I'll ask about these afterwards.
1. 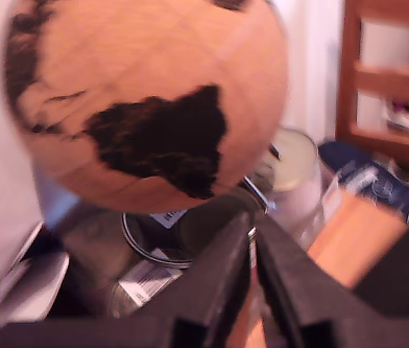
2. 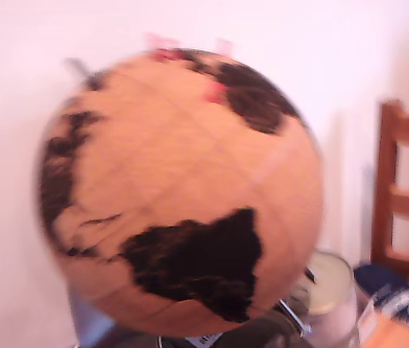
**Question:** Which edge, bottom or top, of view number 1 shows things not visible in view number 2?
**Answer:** bottom

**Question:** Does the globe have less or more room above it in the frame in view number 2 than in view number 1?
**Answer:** more

